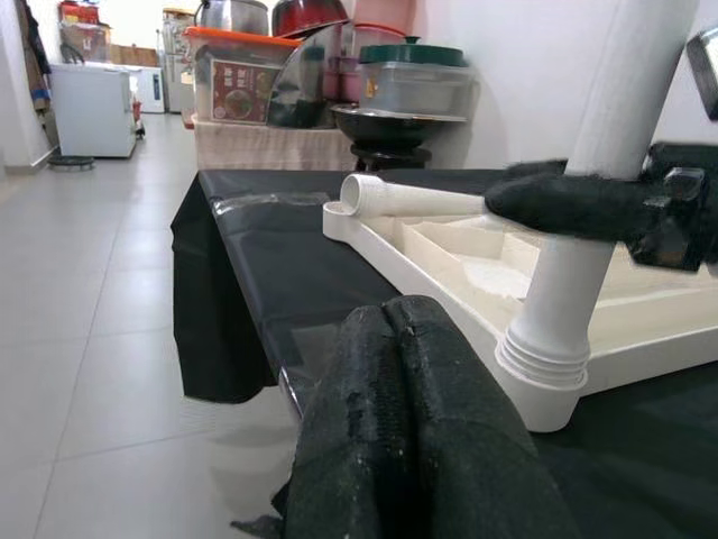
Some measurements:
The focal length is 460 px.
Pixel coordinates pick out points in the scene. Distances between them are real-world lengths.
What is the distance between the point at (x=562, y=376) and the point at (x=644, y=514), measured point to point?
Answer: They're about 7.8 centimeters apart.
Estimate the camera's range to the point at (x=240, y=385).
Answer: About 103.7 centimeters from the camera.
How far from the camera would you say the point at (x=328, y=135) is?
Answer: Its depth is about 155.1 centimeters.
